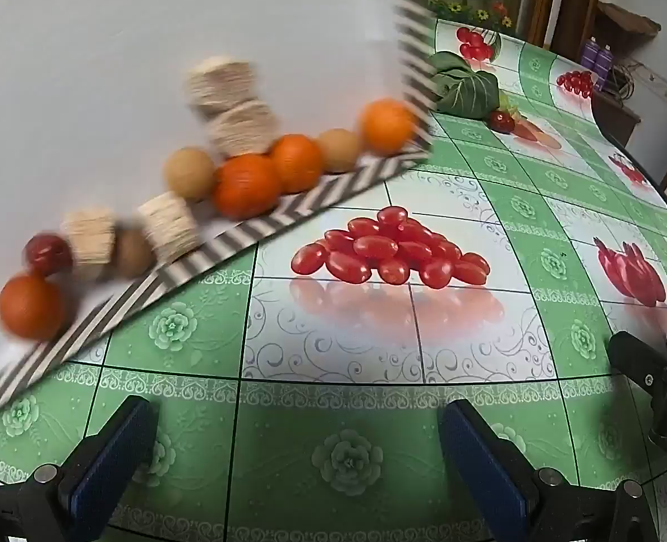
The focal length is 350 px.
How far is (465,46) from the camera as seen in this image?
393 millimetres

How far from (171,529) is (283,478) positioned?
4.1 centimetres

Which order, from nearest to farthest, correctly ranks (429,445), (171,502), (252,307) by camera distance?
1. (171,502)
2. (429,445)
3. (252,307)

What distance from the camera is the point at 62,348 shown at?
0.355 feet

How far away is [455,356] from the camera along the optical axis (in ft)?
0.424

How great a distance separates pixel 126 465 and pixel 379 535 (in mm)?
80

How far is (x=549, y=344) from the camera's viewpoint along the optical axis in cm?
13.7

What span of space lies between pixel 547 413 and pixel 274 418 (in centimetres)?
11.1

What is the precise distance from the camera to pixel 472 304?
0.482 feet

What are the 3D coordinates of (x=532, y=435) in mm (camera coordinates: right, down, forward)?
(81, 61, 109)

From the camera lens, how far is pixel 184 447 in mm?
96

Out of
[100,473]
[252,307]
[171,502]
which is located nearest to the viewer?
[100,473]

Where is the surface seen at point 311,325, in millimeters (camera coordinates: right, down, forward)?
(-9, 21, 133)

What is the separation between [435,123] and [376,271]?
0.195m

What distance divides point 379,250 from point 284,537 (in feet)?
0.415

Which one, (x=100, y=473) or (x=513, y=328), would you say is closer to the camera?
(x=100, y=473)

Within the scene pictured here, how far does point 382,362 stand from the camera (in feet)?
0.411

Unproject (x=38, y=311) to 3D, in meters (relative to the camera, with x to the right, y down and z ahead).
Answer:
(-0.113, 0.012, 0.096)

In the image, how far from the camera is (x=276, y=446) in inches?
3.98

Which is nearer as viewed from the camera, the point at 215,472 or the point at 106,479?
the point at 106,479

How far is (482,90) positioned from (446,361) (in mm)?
275

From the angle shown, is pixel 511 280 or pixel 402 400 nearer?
pixel 402 400

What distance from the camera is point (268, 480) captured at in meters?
0.093
